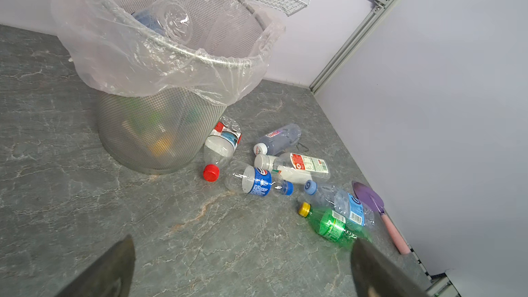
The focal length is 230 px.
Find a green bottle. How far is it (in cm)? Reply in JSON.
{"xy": [329, 223], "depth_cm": 51.0}
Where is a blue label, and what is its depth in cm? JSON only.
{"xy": [261, 188], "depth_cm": 48.5}
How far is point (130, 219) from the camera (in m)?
0.380
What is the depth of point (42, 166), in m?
0.370
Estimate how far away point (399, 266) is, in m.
0.597
